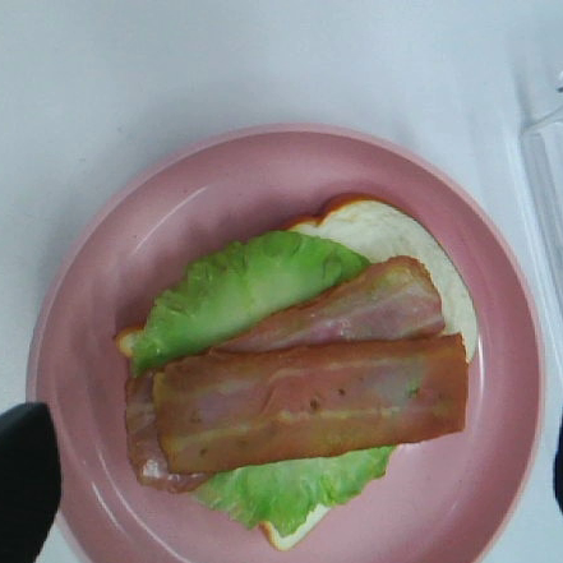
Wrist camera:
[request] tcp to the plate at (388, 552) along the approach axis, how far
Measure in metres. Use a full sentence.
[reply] In the gripper's forward direction, the gap from the tips to the plate at (388, 552) measures 0.115 m.
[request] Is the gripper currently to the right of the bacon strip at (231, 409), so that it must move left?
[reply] yep
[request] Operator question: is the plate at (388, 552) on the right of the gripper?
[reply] yep
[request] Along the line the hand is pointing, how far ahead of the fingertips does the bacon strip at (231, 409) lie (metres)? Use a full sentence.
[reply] To be level with the bacon strip at (231, 409), the gripper must still advance 0.102 m.
